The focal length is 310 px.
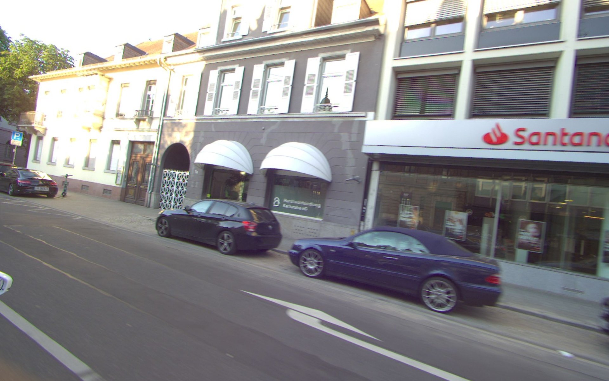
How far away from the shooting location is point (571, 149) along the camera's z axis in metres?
7.90

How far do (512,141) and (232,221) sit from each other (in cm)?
786

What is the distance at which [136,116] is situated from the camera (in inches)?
743

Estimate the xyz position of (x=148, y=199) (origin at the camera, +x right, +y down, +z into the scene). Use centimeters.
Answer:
(-884, 4, 1757)

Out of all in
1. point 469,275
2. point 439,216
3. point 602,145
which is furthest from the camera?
point 439,216

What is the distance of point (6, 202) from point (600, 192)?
21.3 metres

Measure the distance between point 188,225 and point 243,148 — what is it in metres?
6.17

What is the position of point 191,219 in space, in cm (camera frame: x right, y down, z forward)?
(-328, 56, 898)

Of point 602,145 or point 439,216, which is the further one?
point 439,216

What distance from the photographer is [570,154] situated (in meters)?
7.87

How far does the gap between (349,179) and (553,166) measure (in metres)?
6.16

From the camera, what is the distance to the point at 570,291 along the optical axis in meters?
8.53

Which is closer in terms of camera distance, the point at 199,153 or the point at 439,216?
the point at 439,216

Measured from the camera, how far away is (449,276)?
5672 mm

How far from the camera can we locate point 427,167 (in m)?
10.5

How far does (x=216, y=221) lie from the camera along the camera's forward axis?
858 centimetres

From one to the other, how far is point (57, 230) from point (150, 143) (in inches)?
437

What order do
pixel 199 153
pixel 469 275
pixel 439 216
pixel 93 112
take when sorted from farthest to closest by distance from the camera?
pixel 93 112 > pixel 199 153 > pixel 439 216 > pixel 469 275

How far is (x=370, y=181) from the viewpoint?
1168 centimetres

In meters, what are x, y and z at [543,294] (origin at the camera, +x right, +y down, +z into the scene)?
(6.35, 2.44, 8.37)

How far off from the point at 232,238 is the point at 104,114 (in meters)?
18.3

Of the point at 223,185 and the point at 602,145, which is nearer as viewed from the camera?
the point at 602,145

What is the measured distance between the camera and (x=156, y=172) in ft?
57.9
